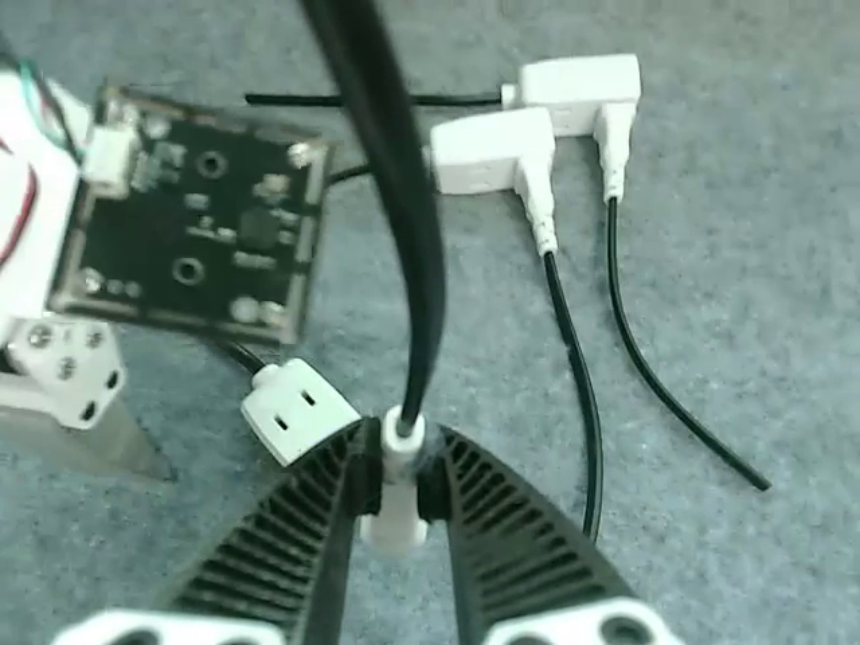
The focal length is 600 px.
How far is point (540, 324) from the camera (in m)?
0.230
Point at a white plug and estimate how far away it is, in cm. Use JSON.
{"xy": [293, 409], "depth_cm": 20.3}
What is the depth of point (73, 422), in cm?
14.7
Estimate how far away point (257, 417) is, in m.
0.203
